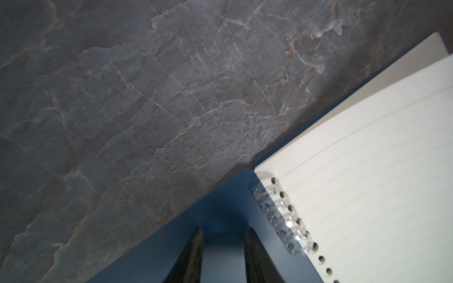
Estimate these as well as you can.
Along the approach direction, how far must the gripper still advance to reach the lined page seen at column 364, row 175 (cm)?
2.2 cm
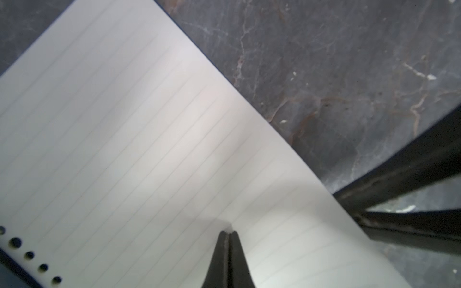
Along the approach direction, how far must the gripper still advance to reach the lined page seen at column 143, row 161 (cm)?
1.5 cm
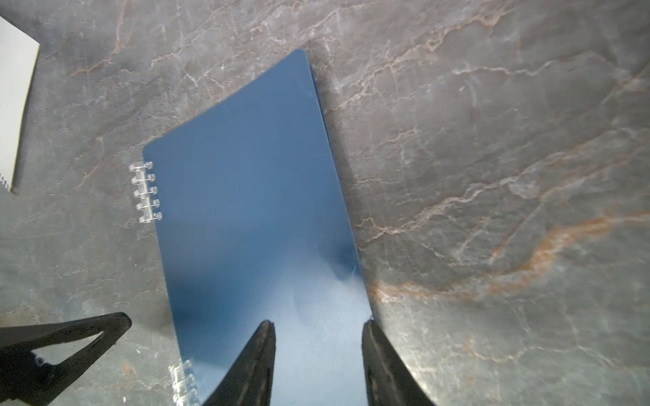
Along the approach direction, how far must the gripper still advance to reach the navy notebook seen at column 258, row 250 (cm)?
5.4 cm
